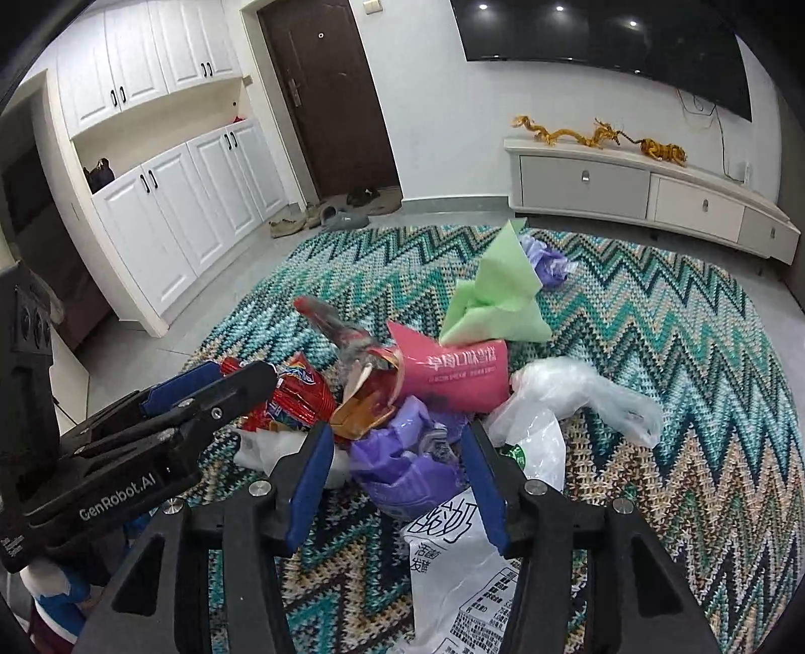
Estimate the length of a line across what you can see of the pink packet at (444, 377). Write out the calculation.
Physical span ≈ 3.1 cm
Edges: (439, 410), (450, 346)
Span in the image = √((450 - 439)² + (410 - 346)²) = 65 px
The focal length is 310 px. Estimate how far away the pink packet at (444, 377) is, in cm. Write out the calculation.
Depth = focal length · physical span / span in the image = 310 · 3.1 / 65 = 14.8 cm
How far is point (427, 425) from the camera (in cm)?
12.0
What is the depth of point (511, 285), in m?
0.144
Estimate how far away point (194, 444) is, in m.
0.086
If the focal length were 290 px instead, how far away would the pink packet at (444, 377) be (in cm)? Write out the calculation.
Depth = focal length · physical span / span in the image = 290 · 3.1 / 65 = 13.8 cm
